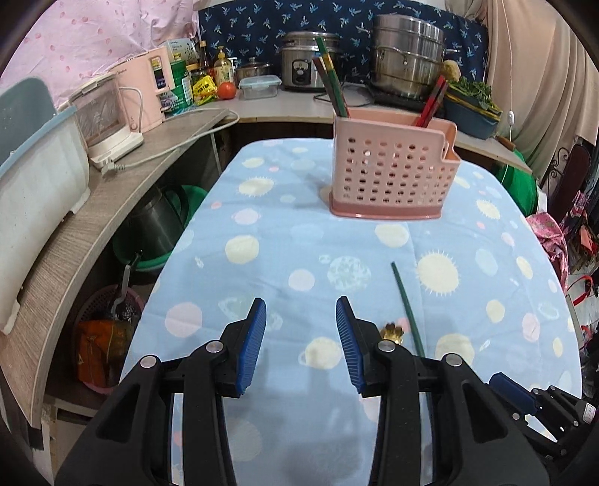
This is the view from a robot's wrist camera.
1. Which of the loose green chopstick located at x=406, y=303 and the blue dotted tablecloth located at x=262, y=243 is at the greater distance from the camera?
blue dotted tablecloth
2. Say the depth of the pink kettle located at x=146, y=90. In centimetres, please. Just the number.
42.8
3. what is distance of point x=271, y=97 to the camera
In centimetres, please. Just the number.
70.8
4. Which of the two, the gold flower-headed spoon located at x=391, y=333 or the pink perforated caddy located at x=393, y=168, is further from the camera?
pink perforated caddy
